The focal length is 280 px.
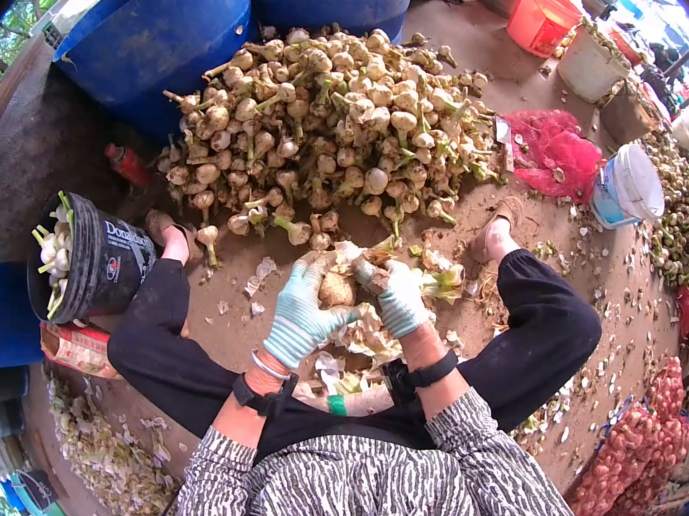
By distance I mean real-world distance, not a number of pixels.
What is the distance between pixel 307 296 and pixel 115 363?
0.337m

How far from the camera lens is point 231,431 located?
261mm

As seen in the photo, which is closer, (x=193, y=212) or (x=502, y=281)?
(x=502, y=281)

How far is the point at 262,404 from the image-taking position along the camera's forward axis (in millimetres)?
286

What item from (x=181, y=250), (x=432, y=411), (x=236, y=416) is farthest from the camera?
(x=181, y=250)

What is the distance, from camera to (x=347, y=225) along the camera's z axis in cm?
71.6

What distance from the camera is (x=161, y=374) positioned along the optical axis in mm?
319

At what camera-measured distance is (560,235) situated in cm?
68.2

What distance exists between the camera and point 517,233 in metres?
0.670

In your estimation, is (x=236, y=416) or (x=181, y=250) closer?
(x=236, y=416)

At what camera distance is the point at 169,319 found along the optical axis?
0.409 meters

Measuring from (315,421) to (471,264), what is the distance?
543 millimetres

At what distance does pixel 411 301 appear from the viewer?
337 millimetres

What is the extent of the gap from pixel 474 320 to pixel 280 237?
1.805 feet

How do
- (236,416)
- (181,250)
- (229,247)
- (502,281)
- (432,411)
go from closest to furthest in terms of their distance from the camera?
(236,416), (432,411), (502,281), (181,250), (229,247)

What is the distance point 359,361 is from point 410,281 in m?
0.362

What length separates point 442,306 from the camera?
670 mm

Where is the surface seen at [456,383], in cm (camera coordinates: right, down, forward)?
(14.4, 16.0, 31.0)

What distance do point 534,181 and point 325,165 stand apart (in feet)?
2.068

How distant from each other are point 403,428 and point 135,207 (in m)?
0.952

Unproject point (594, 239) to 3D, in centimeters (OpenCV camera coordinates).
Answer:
(87.1, -7.7, 67.2)

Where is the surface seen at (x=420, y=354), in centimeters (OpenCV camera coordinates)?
(9.6, 12.2, 33.0)

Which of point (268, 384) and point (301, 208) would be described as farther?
point (301, 208)
